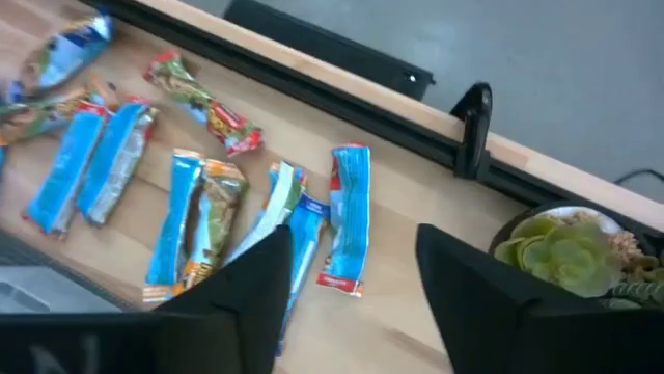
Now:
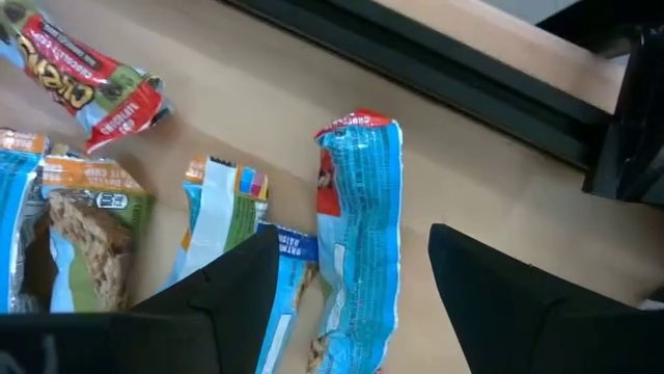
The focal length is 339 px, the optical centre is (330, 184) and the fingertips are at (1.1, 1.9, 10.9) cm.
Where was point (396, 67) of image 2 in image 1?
[366, 123]
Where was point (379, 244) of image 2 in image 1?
[358, 200]
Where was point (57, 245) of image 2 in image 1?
[203, 203]
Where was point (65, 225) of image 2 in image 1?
[210, 191]
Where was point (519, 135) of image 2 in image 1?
[425, 154]
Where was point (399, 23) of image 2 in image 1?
[369, 106]
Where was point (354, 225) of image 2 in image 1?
[347, 191]
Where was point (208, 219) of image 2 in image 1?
[278, 191]
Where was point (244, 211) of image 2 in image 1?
[295, 188]
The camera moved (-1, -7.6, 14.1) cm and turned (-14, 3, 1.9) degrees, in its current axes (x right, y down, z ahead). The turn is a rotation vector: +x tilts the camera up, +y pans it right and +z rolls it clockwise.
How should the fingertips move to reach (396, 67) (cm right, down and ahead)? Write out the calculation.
In image 1: (366, 123)
Lens distortion: small
Corrected for the turn = (366, 123) rotated by (14, -3, -1.9) degrees = (347, 31)
Parallax in x = 347 - 396 = -49 px
Pixels from centre = 347 - 330 = 17 px
Depth = (focal length × move right - pixels from centre × move ahead) / parallax = (339 × (-1) - 17 × 14.1) / (-49) = (-339 - 239.7) / (-49) = -578.7 / (-49) = 11.8 cm
Right of the camera = (x - centre x) × depth / focal length = (396 - 330) × 11.8 / 339 = 2.3 cm
Down from the camera = (y - centre y) × depth / focal length = (67 - 184) × 11.8 / 339 = -4.1 cm
From the fingertips = (right, down, depth) - fingertips = (2.3, -4.1, 11.8) - (1.1, 1.9, 10.9) = (1.2, -6.0, 0.9) cm
Between the fingers? no
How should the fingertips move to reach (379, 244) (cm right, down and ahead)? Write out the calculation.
In image 1: (358, 200)
Lens distortion: small
Corrected for the turn = (358, 200) rotated by (14, -3, -1.9) degrees = (340, 116)
Parallax in y = 116 - 244 = -128 px
Pixels from centre = 116 - 184 = -68 px
Depth = (focal length × move down - pixels from centre × move ahead) / parallax = (339 × (-7.6) - (-68) × 14.1) / (-128) = (-2576.4 - (-958.8)) / (-128) = -1617.6 / (-128) = 12.6 cm
Right of the camera = (x - centre x) × depth / focal length = (379 - 330) × 12.6 / 339 = 1.8 cm
Down from the camera = (y - centre y) × depth / focal length = (244 - 184) × 12.6 / 339 = 2.2 cm
From the fingertips = (right, down, depth) - fingertips = (1.8, 2.2, 12.6) - (1.1, 1.9, 10.9) = (0.7, 0.3, 1.7) cm
Between the fingers? no
